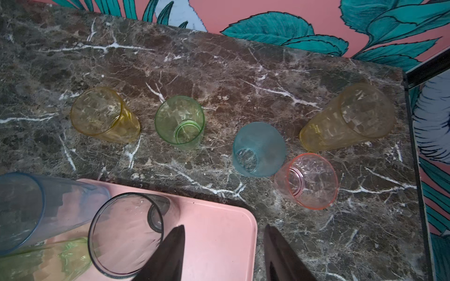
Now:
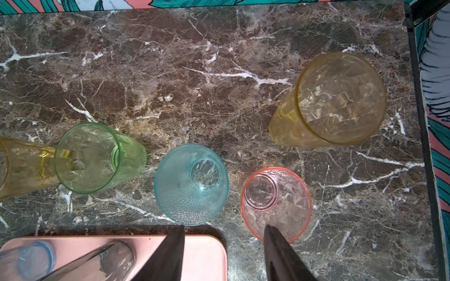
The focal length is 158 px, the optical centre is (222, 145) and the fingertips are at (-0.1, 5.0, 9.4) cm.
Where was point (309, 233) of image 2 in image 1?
[324, 225]
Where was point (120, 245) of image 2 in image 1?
[170, 200]
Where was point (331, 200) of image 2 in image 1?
[343, 201]
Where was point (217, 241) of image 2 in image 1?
[250, 215]
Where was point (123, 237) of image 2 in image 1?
[173, 195]
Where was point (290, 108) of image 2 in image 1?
[333, 111]
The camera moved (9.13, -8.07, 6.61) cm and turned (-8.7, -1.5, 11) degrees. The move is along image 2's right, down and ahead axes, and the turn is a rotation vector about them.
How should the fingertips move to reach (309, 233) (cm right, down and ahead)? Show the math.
Match in image 1: (324, 225)
Lens distortion: small
With the camera's turn undone = (324, 225) rotated by (8.7, 1.5, -11) degrees = (335, 178)
Shift in y = 178 - 233 = -55 px
Pixels from centre = 178 - 145 = 33 px
Depth = (focal length × move down - pixels from centre × move ahead) / shift = (158 × (-8.07) - 33 × 6.61) / (-55) = (-1275.06 - 218.13) / (-55) = -1493.19 / (-55) = 27.1 cm
Right of the camera ≈ 14.8 cm
Down from the camera ≈ 14.2 cm
From the fingertips = (right, down, depth) - fingertips = (14.8, 14.2, 27.1) - (-0.1, 5.0, 9.4) = (14.9, 9.2, 17.7) cm
Would the fingertips close on that exact spot? no
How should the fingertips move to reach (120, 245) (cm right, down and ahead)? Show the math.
Match in image 1: (170, 200)
Lens distortion: small
With the camera's turn undone = (170, 200) rotated by (8.7, 1.5, -11) degrees = (185, 182)
Shift in x = 185 - 120 = 65 px
Pixels from centre = 185 - 222 = -37 px
Depth = (focal length × move right - pixels from centre × move ahead) / shift = (158 × 9.13 - (-37) × 6.61) / 65 = (1442.54 - (-244.57)) / 65 = 1687.11 / 65 = 26.0 cm
Right of the camera ≈ -16.8 cm
Down from the camera ≈ 15.4 cm
From the fingertips = (right, down, depth) - fingertips = (-16.8, 15.4, 26.0) - (-0.1, 5.0, 9.4) = (-16.7, 10.4, 16.6) cm
Would the fingertips close on that exact spot? no
